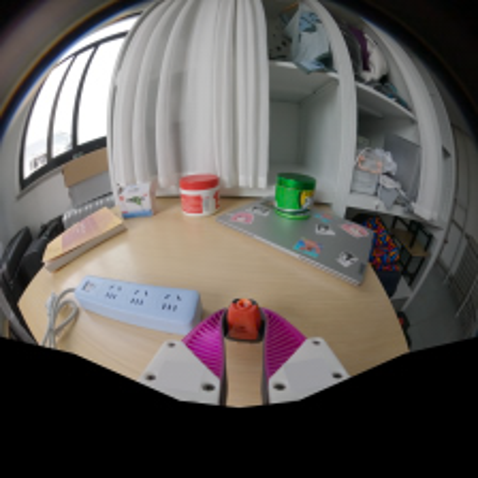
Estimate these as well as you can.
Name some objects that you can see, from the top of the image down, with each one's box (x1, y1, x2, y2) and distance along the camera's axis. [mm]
1. white plastic bag: [373, 149, 397, 175], 455 mm
2. green jar: [275, 173, 316, 220], 367 mm
3. white jar with red lid: [179, 175, 220, 218], 408 mm
4. small white box: [117, 179, 158, 218], 430 mm
5. gray laptop: [218, 198, 373, 286], 319 mm
6. colorful bag: [363, 216, 401, 271], 592 mm
7. white power strip: [75, 275, 203, 335], 175 mm

